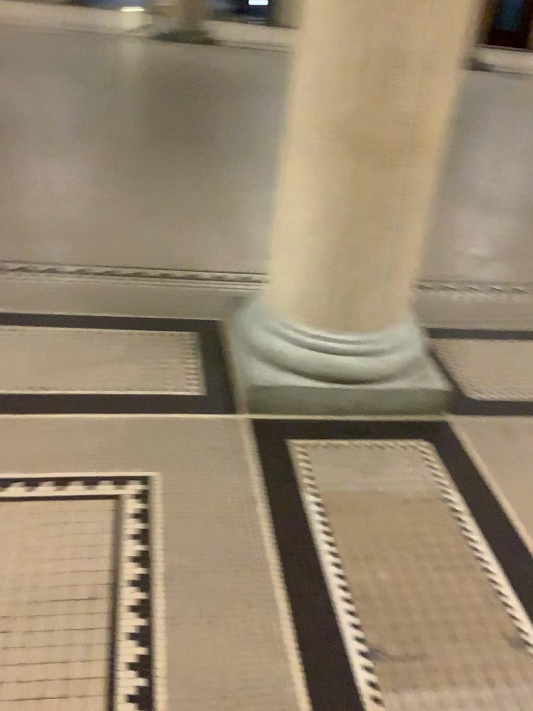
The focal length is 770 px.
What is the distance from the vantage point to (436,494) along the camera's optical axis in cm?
233

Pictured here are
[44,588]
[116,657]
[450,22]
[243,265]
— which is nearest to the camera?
[116,657]

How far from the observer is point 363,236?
2.44 meters

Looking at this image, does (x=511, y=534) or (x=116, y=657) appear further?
(x=511, y=534)

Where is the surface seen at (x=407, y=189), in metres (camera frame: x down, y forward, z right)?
(-0.52, 2.39, 0.44)

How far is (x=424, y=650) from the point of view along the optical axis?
1803mm

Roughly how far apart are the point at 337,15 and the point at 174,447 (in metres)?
1.37

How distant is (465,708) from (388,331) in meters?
1.27

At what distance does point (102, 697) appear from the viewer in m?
1.60

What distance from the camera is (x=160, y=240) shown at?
392 cm

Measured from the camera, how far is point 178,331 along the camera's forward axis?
10.1ft

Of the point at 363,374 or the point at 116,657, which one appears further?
the point at 363,374

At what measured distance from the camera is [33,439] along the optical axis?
7.69ft

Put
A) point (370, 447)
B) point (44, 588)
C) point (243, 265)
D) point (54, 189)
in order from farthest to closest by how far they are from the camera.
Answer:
point (54, 189) → point (243, 265) → point (370, 447) → point (44, 588)

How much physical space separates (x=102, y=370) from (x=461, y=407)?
4.25 feet

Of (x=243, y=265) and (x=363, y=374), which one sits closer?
(x=363, y=374)

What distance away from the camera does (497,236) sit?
15.1 feet

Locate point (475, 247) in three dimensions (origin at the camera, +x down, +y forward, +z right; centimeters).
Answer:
(-62, 438, 119)

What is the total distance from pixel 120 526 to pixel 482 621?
947 mm

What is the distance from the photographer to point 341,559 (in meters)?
2.04

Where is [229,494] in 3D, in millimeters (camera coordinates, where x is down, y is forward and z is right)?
(398, 2231, -108)

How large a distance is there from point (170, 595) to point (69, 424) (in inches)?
30.3

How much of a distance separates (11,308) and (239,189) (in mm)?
2046
